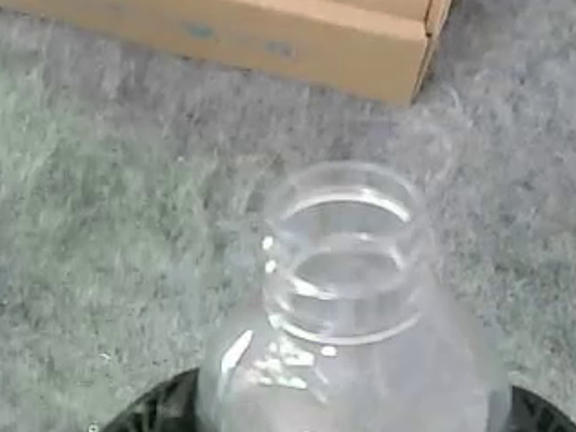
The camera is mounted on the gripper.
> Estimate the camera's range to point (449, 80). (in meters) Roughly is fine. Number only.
0.26
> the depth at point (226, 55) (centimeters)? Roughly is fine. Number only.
25
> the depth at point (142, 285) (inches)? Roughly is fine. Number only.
10
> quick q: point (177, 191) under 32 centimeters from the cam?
yep
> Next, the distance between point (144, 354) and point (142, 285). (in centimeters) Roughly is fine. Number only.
2
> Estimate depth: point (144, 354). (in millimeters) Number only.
248
